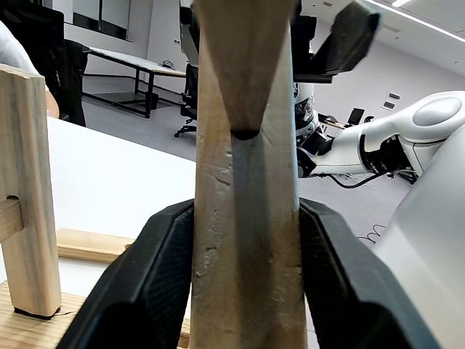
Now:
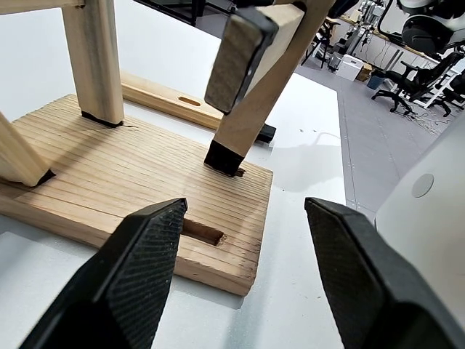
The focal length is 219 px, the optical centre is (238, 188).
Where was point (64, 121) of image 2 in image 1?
out of view
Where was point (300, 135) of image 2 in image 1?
hidden
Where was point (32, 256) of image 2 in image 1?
out of view
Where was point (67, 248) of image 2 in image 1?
out of view
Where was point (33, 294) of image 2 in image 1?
out of view
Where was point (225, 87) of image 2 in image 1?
moved
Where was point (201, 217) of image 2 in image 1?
out of view
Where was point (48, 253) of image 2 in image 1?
out of view
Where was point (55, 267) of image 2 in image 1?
out of view
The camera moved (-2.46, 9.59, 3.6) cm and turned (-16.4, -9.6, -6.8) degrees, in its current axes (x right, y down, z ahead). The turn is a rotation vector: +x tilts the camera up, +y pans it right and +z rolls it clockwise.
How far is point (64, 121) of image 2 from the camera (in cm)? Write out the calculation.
Match in image 1: out of view, so can't triangulate
Depth ≈ 20.6 cm
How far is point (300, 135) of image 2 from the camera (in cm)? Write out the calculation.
Match in image 1: hidden, so can't triangulate
Depth ≈ 38.0 cm
